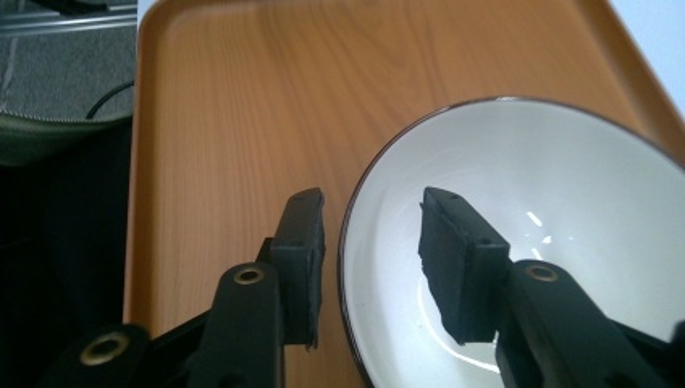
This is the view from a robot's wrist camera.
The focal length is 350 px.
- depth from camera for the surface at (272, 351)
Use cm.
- 5.0 centimeters from the camera.
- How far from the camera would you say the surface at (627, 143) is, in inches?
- I'd say 3.7 inches.
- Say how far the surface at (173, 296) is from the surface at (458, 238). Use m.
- Roughly 0.126 meters in a straight line.
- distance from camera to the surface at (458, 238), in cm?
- Around 7.5 centimeters.
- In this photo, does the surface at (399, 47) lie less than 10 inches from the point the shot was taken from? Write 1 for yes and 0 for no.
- 1
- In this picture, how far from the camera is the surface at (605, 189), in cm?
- About 10.3 centimeters.
